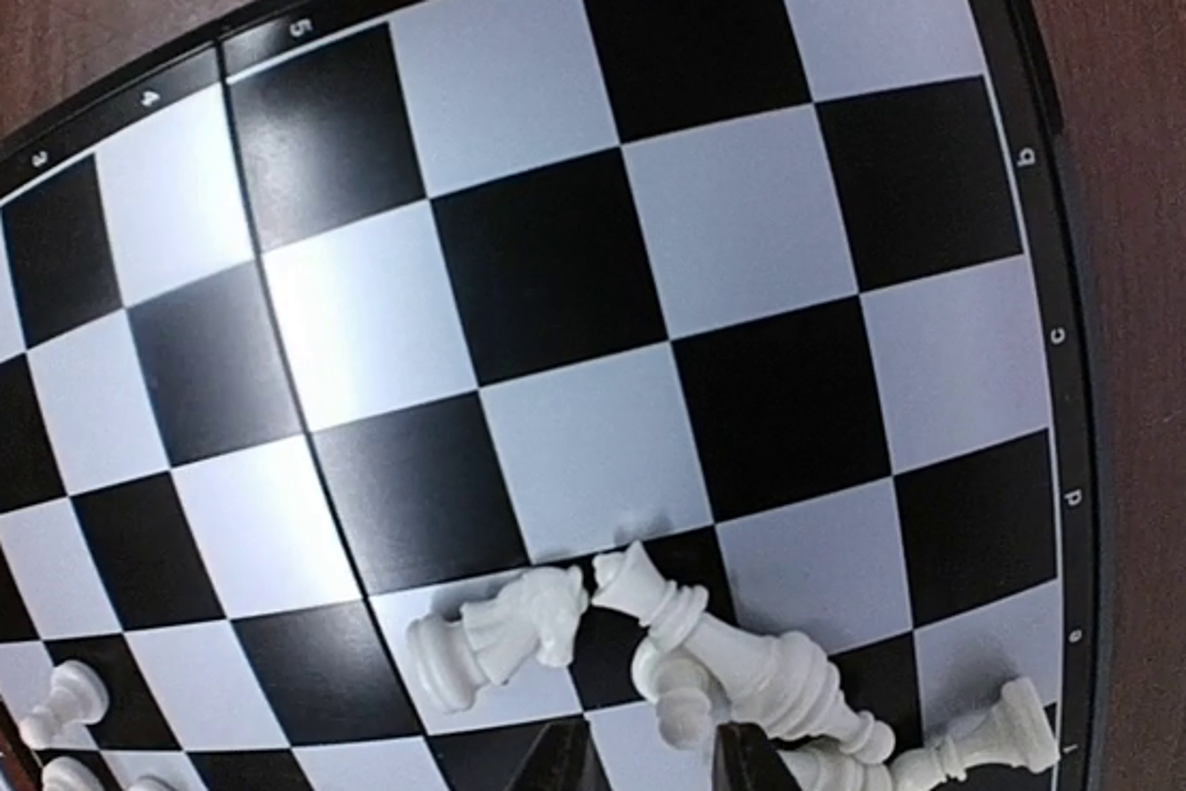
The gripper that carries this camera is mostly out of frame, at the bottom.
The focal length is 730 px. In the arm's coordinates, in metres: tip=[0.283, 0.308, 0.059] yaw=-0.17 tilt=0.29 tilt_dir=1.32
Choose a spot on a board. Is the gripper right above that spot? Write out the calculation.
Board: pixel (580, 227)
Where the gripper would land: (649, 687)
Gap right in the image ≈ -0.009 m
Gap up in the image ≈ 0.075 m
Image right, in the arm's axes = (cos(yaw), sin(yaw)) = (cos(-0.17), sin(-0.17)) = (0.986, -0.169)
Image up, in the arm's axes = (-sin(yaw), cos(yaw)) = (0.169, 0.986)
Move = gap right × image right + gap up × image up = -0.009 × (0.986, -0.169) + 0.075 × (0.169, 0.986) = (0.004, 0.075) m
Target = tip + move = (0.283, 0.308) + (0.004, 0.075) = (0.287, 0.383) m
Distance to move = √(0.004² + 0.075²) = 0.075 m
Lined up (within 0.02 m)? 0.075 ≥ 0.02, so no
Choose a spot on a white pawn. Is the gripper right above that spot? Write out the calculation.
White pawn: pixel (77, 702)
Where the gripper would land: (649, 687)
Gap right in the image ≈ -0.130 m
Gap up in the image ≈ -0.021 m
Image right, in the arm's axes = (cos(yaw), sin(yaw)) = (cos(-0.17), sin(-0.17)) = (0.986, -0.169)
Image up, in the arm's axes = (-sin(yaw), cos(yaw)) = (0.169, 0.986)
Move = gap right × image right + gap up × image up = -0.130 × (0.986, -0.169) + (-0.021) × (0.169, 0.986) = (-0.132, 0.001) m
Target = tip + move = (0.283, 0.308) + (-0.132, 0.001) = (0.151, 0.309) m
Distance to move = √((-0.132)² + 0.001²) = 0.132 m
Lined up (within 0.02 m)? 0.132 ≥ 0.02, so no
